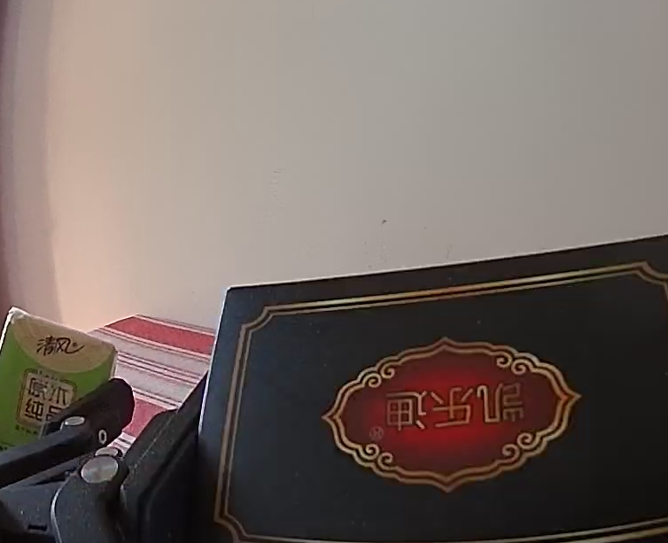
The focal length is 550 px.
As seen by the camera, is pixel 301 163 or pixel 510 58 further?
pixel 301 163

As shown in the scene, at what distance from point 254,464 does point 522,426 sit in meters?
0.046

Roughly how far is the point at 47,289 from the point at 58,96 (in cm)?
31.5

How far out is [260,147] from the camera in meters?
0.590

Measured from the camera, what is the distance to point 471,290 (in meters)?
0.098

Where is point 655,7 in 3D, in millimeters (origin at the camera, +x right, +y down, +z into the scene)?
(274, -232, 377)

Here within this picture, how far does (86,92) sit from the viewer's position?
70.9 cm

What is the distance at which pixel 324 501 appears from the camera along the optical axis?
84 millimetres

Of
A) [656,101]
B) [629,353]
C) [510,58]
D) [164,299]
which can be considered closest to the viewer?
[629,353]

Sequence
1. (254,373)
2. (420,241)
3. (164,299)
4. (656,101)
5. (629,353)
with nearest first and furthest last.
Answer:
(629,353), (254,373), (656,101), (420,241), (164,299)

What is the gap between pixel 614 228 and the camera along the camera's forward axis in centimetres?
44.4

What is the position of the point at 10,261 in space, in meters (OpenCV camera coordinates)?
(-0.615, 0.003, 0.897)

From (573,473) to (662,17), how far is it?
46.7 cm

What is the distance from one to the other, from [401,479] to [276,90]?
0.537 meters

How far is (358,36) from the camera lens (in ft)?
1.672

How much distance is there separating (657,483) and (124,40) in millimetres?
757

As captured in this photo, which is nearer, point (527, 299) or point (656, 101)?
point (527, 299)

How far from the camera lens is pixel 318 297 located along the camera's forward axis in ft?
0.361

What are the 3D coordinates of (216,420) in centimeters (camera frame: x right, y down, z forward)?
(-2.3, 2.8, 10.1)

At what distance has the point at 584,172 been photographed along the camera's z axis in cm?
44.4

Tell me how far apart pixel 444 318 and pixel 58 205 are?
835 mm

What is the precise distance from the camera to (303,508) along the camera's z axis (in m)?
0.085

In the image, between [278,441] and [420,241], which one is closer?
[278,441]
